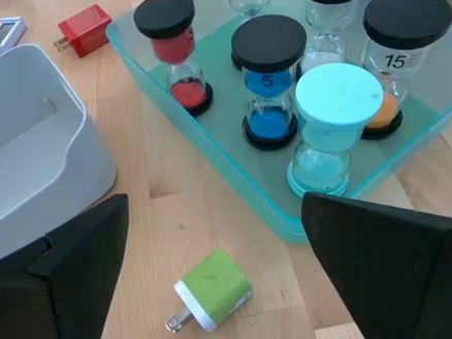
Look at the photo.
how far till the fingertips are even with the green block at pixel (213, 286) 2.5 inches
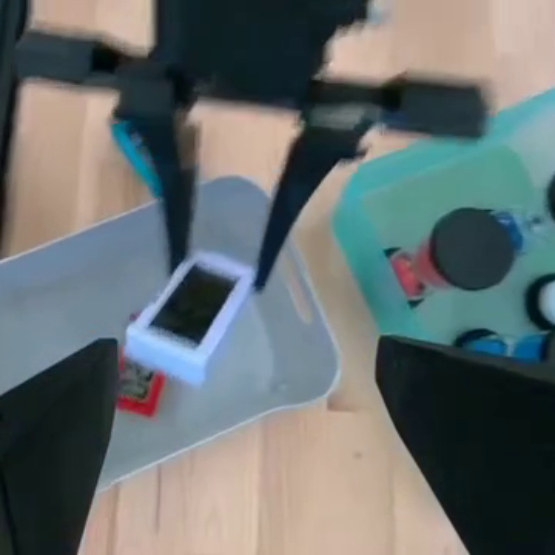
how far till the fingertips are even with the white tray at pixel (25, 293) 8.6 inches
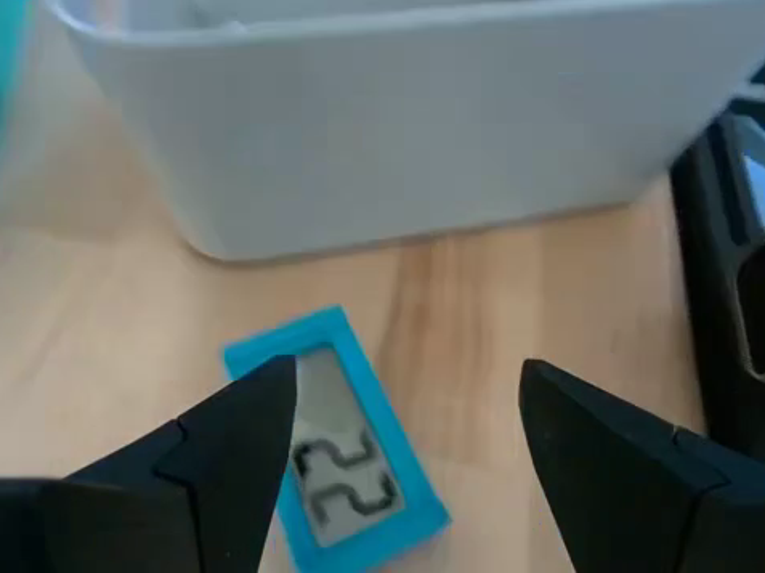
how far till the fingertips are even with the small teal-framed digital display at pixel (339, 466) 0.2 inches
